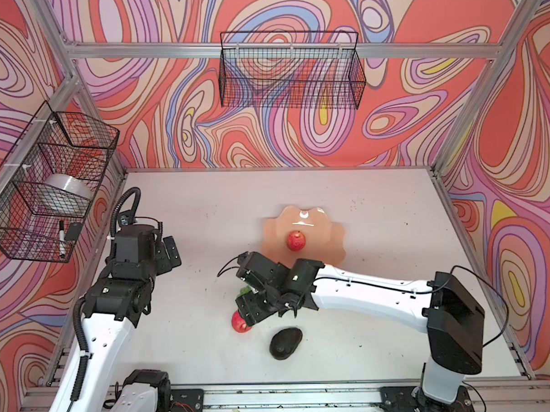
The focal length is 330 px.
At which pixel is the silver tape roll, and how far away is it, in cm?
(66, 187), 75.1 cm
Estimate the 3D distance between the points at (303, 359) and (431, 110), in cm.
88.4
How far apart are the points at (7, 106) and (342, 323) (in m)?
0.944
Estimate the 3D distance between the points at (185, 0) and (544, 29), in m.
0.901
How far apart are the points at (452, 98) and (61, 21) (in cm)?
116.2
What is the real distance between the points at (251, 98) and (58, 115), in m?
0.538
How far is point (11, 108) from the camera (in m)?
0.741
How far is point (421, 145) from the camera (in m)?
1.220
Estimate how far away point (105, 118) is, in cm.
110.0
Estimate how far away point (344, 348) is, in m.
0.838
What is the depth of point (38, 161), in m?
0.776
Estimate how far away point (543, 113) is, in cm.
80.5
